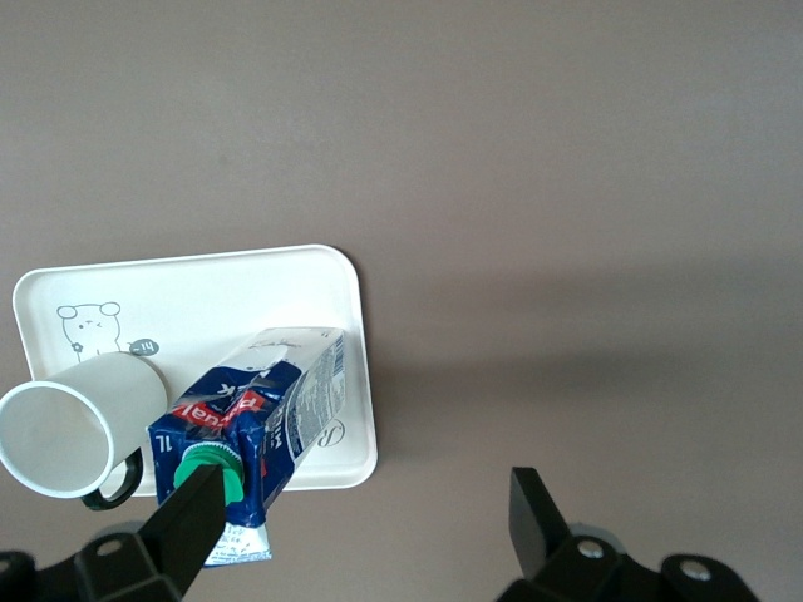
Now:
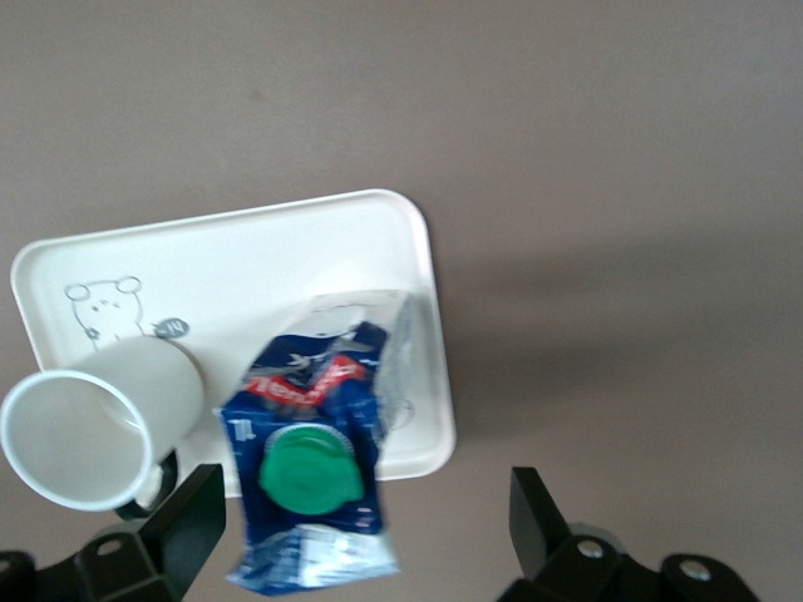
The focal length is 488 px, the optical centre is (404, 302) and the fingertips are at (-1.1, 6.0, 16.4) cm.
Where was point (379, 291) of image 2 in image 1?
[317, 329]
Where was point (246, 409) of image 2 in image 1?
[167, 428]
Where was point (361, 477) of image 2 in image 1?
[244, 485]
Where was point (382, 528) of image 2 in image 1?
[260, 524]
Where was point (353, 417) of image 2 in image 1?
[245, 439]
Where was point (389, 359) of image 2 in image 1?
[312, 389]
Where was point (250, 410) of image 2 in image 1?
[170, 429]
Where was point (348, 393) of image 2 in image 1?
[243, 421]
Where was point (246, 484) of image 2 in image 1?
[161, 485]
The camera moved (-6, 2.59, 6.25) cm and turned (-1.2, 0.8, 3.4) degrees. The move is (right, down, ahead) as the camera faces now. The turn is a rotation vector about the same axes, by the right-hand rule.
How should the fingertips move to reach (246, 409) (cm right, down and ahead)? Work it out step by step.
Same point in image 1: (167, 428)
Lens distortion: small
With the camera's turn undone = (167, 428) rotated by (1.2, -0.8, -3.4) degrees = (167, 432)
Shift in x = 167 - 246 = -79 px
Pixels from centre = 167 - 404 = -237 px
Depth = (focal length * move right - pixels from centre * move ahead) / shift = (488 * (-6) - (-237) * 6.25) / (-79) = (-2928 - (-1481.25)) / (-79) = -1446.75 / (-79) = 18.3 cm
Right of the camera = (x - centre x) * depth / focal length = (246 - 404) * 18.3 / 488 = -5.9 cm
Down from the camera = (y - centre y) * depth / focal length = (409 - 302) * 18.3 / 488 = 4.0 cm
Offset = (right, down, depth) - fingertips = (-5.9, 4.0, 18.3) - (-1.1, 6.0, 16.4) = (-4.8, -2.0, 1.9) cm
Between the fingers? no
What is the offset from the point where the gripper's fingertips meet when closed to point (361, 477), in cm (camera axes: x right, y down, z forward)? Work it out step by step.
Same point in image 1: (244, 485)
Lens distortion: small
With the camera's turn undone = (244, 485) rotated by (1.2, -0.8, -3.4) degrees = (249, 484)
Shift in x = 249 - 361 = -112 px
Pixels from centre = 249 - 404 = -155 px
Depth = (focal length * move right - pixels from centre * move ahead) / shift = (488 * (-6) - (-155) * 6.25) / (-112) = (-2928 - (-968.75)) / (-112) = -1959.25 / (-112) = 17.5 cm
Right of the camera = (x - centre x) * depth / focal length = (361 - 404) * 17.5 / 488 = -1.5 cm
Down from the camera = (y - centre y) * depth / focal length = (477 - 302) * 17.5 / 488 = 6.3 cm
Offset = (right, down, depth) - fingertips = (-1.5, 6.3, 17.5) - (-1.1, 6.0, 16.4) = (-0.4, 0.3, 1.1) cm
Between the fingers? maybe
